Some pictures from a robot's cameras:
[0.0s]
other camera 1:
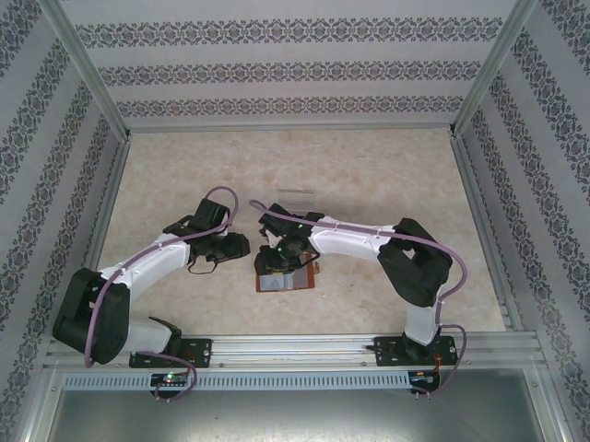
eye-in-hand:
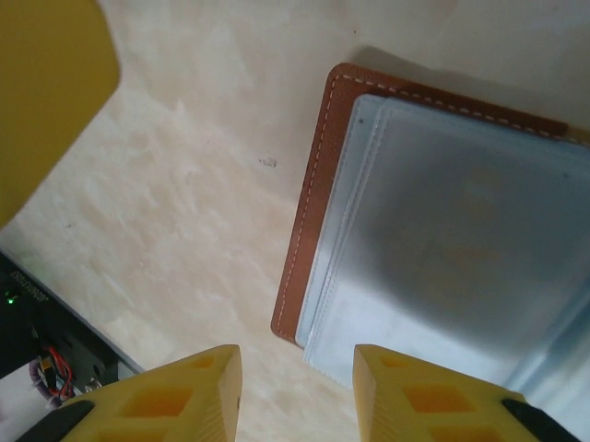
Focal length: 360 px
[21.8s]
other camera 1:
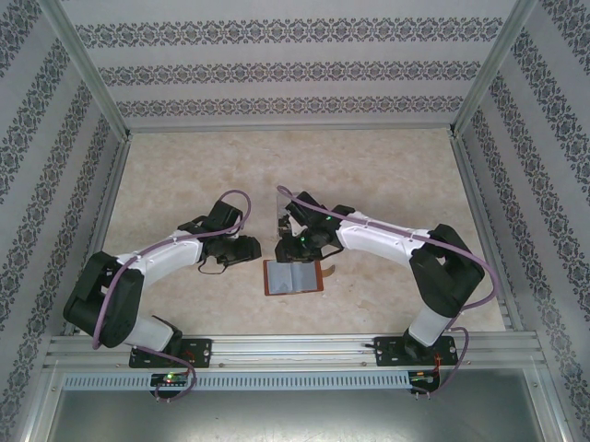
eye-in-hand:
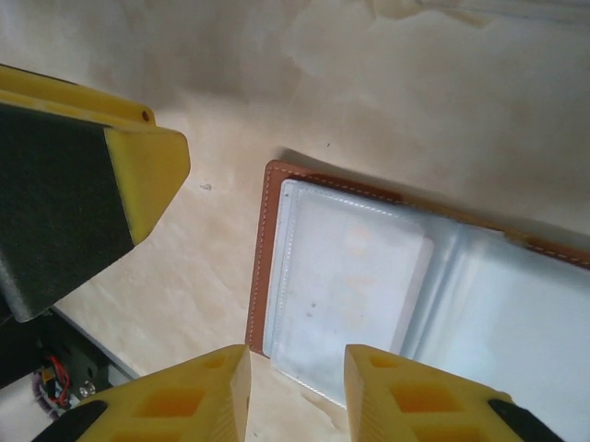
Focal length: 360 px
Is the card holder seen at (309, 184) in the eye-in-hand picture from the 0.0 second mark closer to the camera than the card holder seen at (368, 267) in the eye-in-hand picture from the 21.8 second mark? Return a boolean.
True

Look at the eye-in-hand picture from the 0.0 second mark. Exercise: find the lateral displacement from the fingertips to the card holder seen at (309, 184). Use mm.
4 right

